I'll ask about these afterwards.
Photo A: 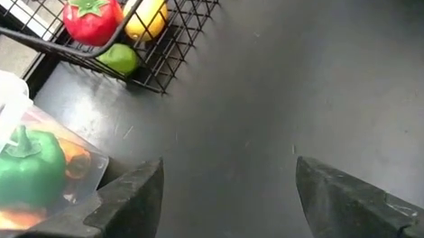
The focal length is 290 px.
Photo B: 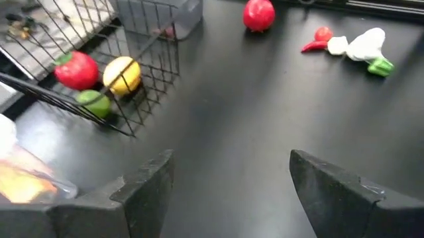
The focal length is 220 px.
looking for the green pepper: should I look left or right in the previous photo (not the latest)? left
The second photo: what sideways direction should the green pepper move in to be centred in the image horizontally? left
